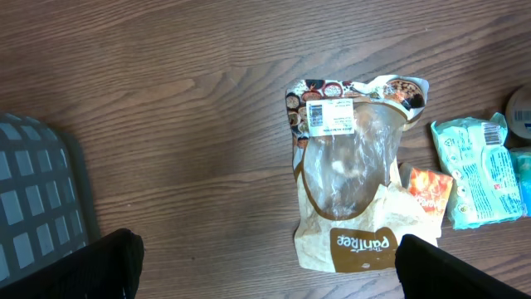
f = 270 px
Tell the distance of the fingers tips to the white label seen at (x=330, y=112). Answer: roughly 8.5 inches
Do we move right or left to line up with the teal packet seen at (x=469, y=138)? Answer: right
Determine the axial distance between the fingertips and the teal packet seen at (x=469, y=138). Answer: roughly 8.0 inches
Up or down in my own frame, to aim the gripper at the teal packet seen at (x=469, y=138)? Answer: down
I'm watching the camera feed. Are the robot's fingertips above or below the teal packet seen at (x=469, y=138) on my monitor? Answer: below
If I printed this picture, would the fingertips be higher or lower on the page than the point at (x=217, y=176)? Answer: lower
